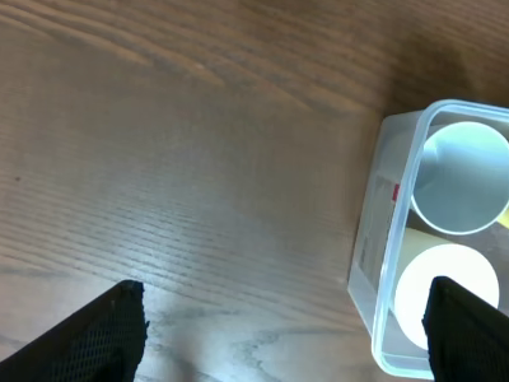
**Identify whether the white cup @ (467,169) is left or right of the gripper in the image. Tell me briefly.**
With respect to the fingers, the white cup @ (467,169) is located on the right.

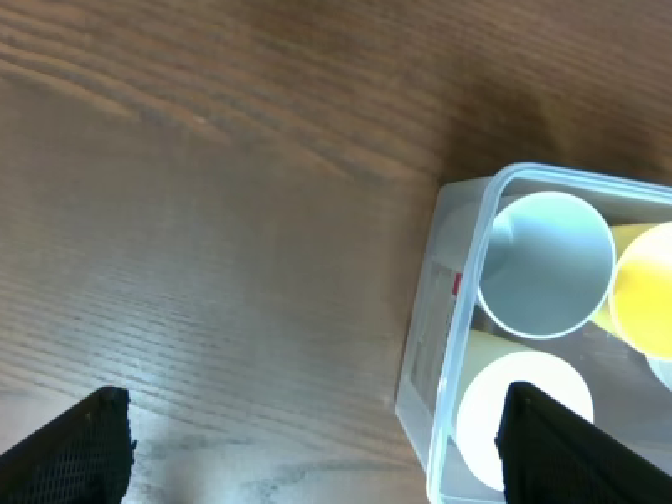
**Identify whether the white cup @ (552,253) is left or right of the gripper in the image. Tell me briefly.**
With respect to the fingers, the white cup @ (552,253) is located on the right.

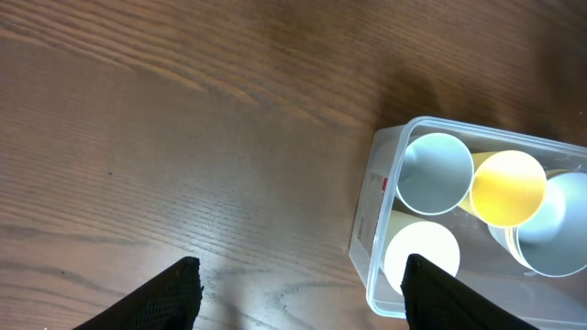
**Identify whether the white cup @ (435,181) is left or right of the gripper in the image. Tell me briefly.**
With respect to the fingers, the white cup @ (435,181) is located on the right.

